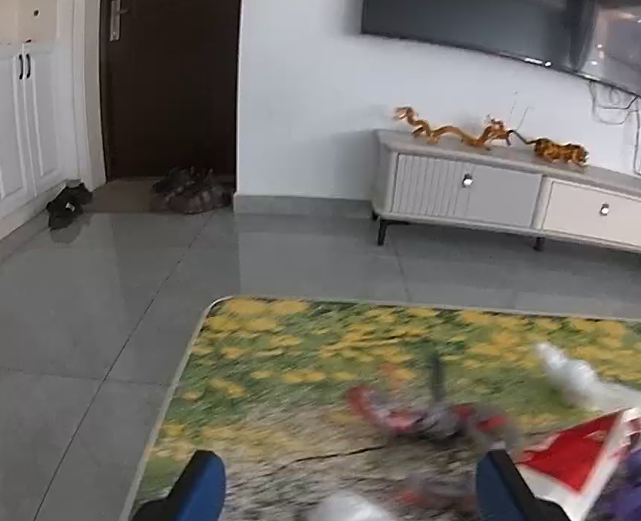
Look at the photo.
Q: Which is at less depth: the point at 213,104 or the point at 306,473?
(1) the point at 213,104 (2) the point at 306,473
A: (2) the point at 306,473
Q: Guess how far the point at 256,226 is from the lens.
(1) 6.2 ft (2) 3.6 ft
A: (1) 6.2 ft
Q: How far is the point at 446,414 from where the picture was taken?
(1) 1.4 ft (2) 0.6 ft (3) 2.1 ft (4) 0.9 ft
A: (4) 0.9 ft
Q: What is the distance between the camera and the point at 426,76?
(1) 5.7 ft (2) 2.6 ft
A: (1) 5.7 ft
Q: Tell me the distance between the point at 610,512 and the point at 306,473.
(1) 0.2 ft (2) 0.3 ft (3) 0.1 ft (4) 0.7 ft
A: (4) 0.7 ft
